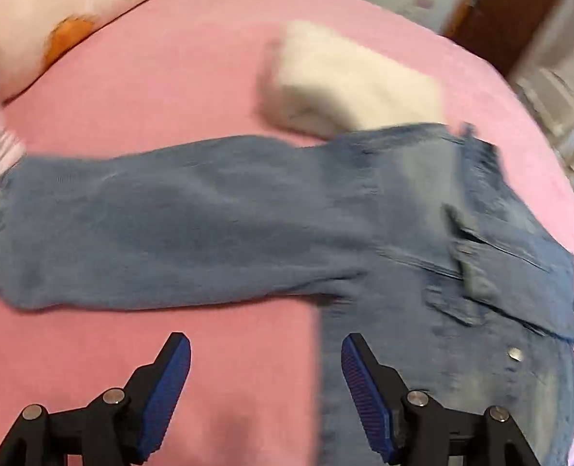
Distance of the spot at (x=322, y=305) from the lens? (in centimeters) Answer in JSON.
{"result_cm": 25.4}
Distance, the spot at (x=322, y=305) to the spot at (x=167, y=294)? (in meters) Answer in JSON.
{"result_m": 0.131}
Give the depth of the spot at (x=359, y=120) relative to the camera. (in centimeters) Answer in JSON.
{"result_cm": 36.7}
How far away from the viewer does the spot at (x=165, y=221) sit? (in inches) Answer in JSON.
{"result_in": 9.8}
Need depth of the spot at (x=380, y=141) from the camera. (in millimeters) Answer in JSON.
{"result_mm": 359}
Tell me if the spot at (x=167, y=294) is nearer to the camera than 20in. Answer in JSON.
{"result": true}
